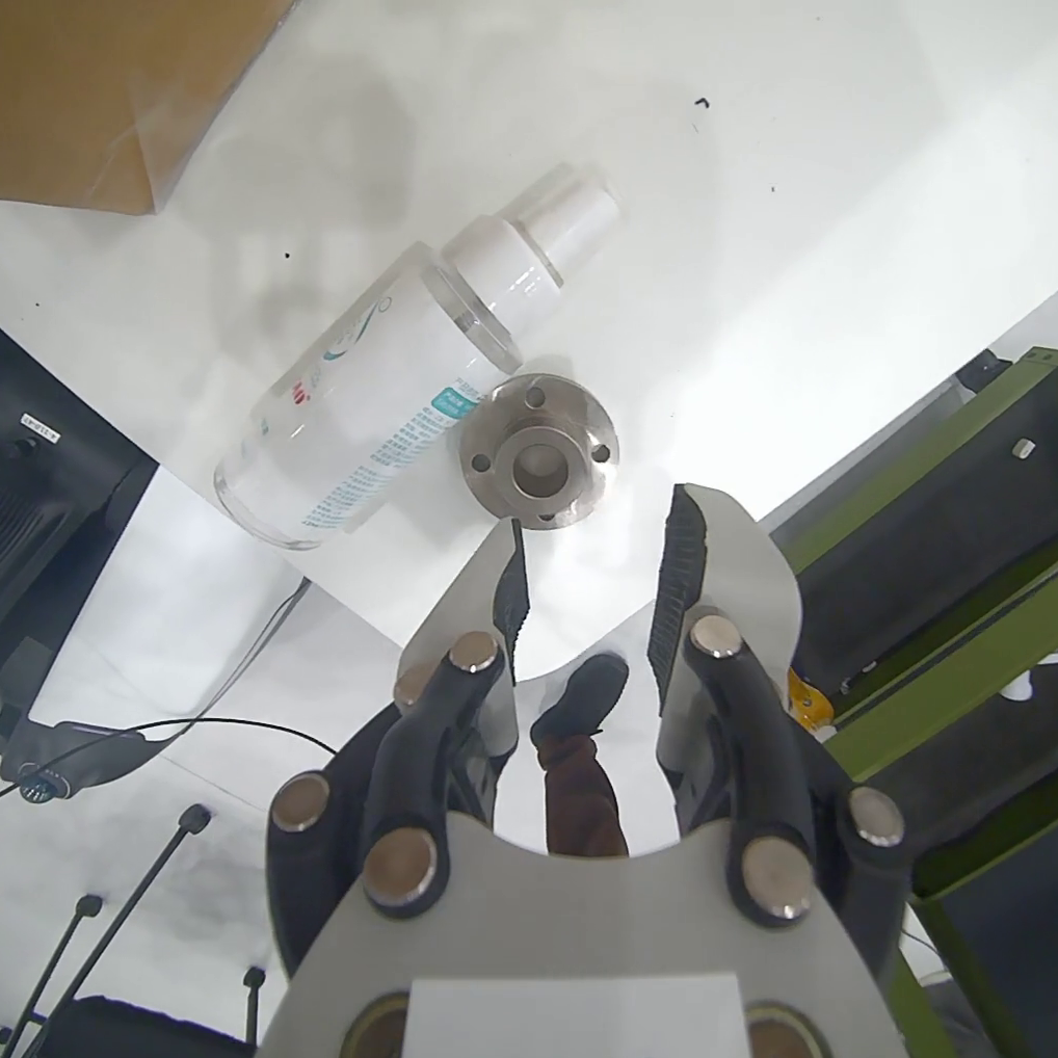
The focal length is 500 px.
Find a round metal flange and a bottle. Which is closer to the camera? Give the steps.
Round metal flange: pixel (538, 451), depth ~ 17.3 cm
Bottle: pixel (423, 344), depth ~ 13.0 cm
Comparison: 13.0 < 17.3
Answer: bottle
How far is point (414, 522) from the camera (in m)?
0.192
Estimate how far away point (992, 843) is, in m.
0.662
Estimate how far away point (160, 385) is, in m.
0.162
